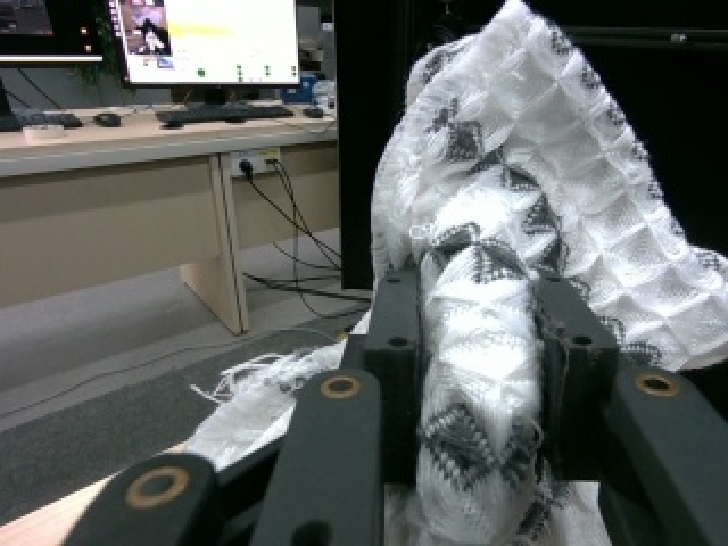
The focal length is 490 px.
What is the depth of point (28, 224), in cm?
125.8
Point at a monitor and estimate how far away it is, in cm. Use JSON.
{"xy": [219, 48], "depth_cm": 170.1}
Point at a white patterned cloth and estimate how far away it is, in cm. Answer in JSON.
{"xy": [517, 196], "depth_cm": 11.7}
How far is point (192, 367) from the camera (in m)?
1.633
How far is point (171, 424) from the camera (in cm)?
139.4
